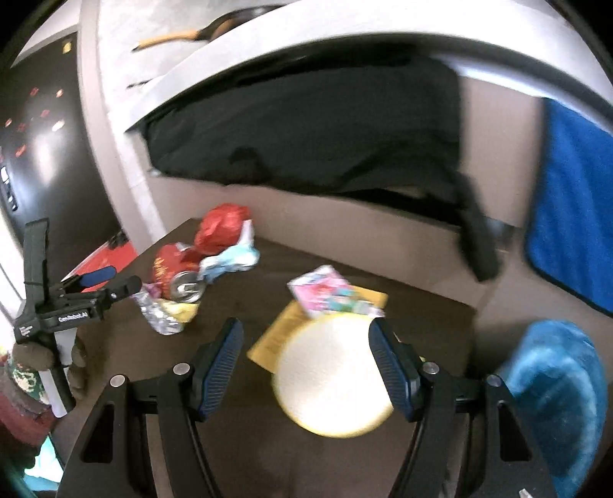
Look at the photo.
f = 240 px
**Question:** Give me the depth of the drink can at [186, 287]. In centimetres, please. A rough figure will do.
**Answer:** 29 cm or so.

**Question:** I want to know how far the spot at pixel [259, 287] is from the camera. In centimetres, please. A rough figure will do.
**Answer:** Its depth is about 32 cm.

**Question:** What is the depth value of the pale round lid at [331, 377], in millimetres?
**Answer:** I'd estimate 169 mm.

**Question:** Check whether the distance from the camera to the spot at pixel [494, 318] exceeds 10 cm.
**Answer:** Yes

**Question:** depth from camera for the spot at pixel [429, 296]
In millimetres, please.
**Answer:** Maybe 262 mm.

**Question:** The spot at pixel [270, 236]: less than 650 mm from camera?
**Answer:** Yes

